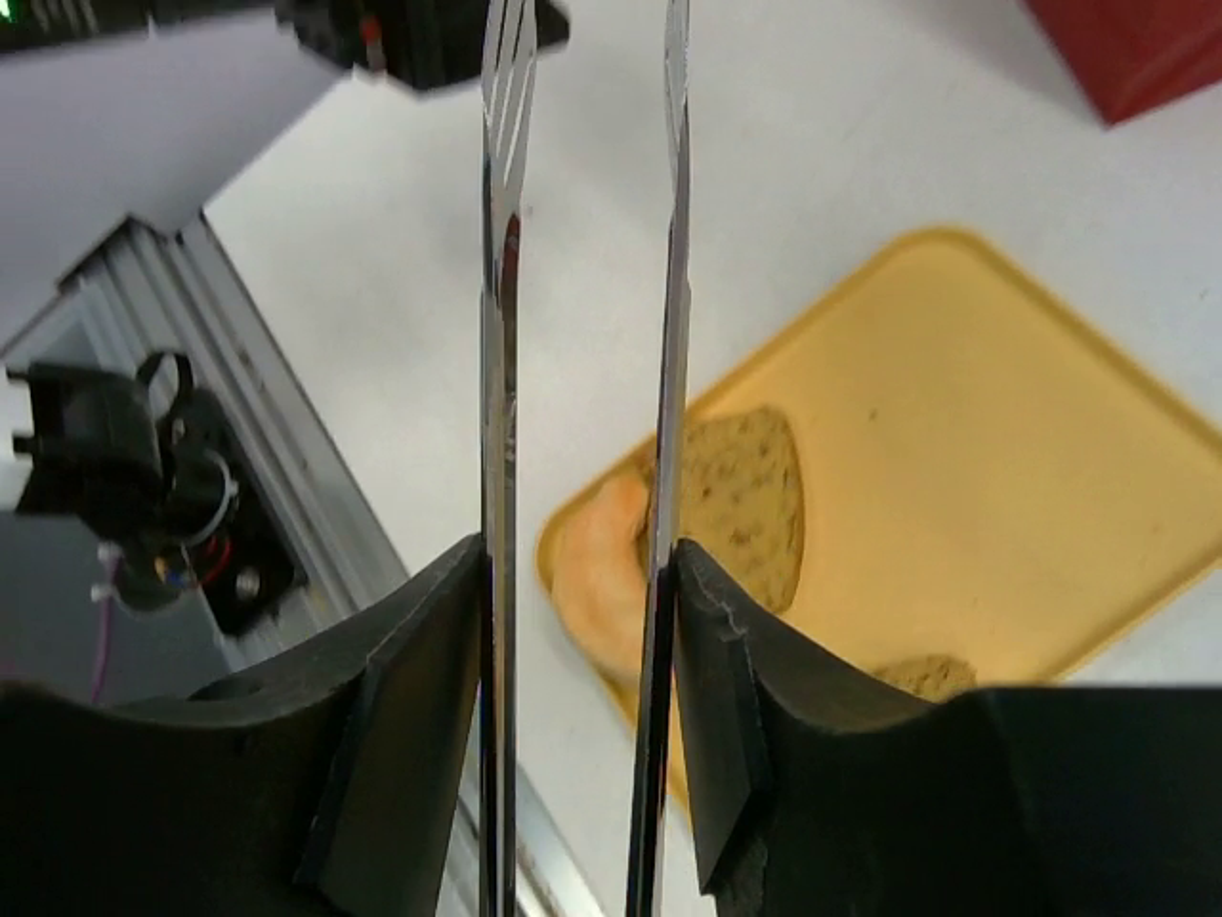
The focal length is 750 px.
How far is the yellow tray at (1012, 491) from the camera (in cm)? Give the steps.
Physical size ≈ 22.2 cm
Opposite edges: (823, 302), (1099, 649)
Apparent size = sqrt((1099 - 823)^2 + (649 - 302)^2) = 443 px
Depth = focal length * physical size / apparent size = 750 * 22.2 / 443 = 37.6 cm
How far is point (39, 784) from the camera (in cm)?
3.7
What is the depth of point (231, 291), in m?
0.609
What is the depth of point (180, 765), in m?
0.046
